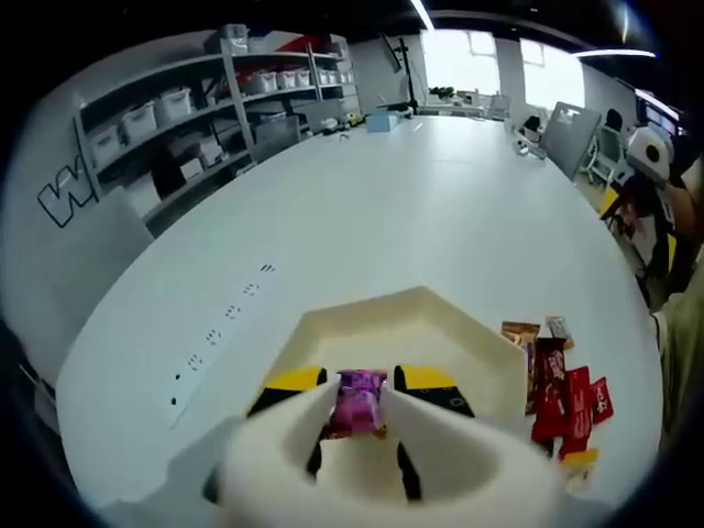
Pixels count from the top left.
Between the spot at (x=437, y=85) and the spot at (x=526, y=201), the object deeper in the scene is the spot at (x=437, y=85).
From the viewpoint of this photo, the spot at (x=536, y=208) is 33.0 cm away.
Between the spot at (x=383, y=107) and the spot at (x=457, y=273), the object deeper in the scene is the spot at (x=383, y=107).
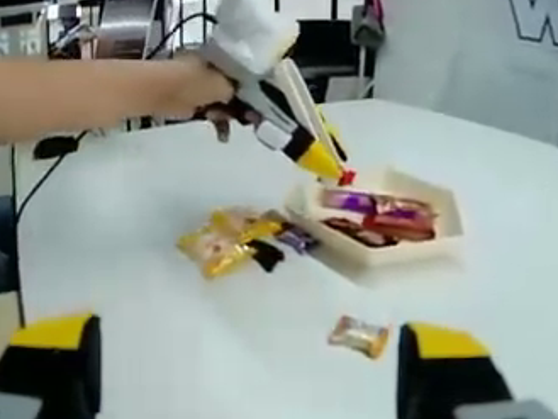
Between the spot at (x=263, y=184) and the spot at (x=340, y=255), the object deeper in the scene is the spot at (x=263, y=184).
From the viewpoint of this photo, the spot at (x=27, y=83) is 24.5 cm away.
Between the spot at (x=102, y=233) and the spot at (x=453, y=46), the object deeper in the scene is the spot at (x=453, y=46).
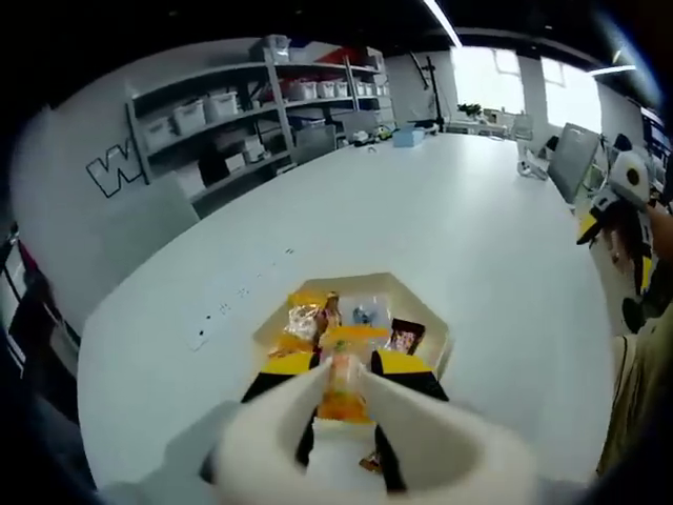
Between the spot at (x=231, y=144) and the spot at (x=361, y=124), the object deeper in the scene is the spot at (x=361, y=124).
From the viewpoint of this photo, the spot at (x=324, y=77) is 255.8 cm away.
Between the spot at (x=305, y=71) and the spot at (x=343, y=370), the object deeper in the scene is the spot at (x=305, y=71).
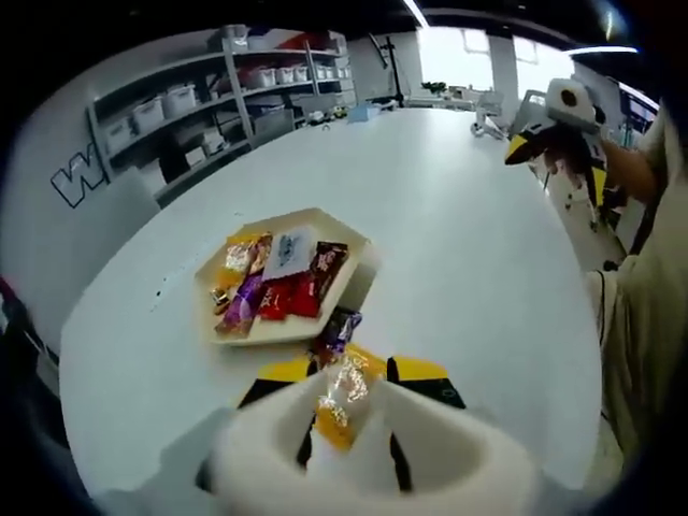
Between the spot at (x=457, y=87) and the spot at (x=441, y=376), the object deeper in the scene is the spot at (x=457, y=87).
From the viewpoint of this photo, the spot at (x=228, y=137) is 217.5 cm away.
Between the spot at (x=234, y=119) and the spot at (x=347, y=349), the object deeper in the scene is the spot at (x=234, y=119).
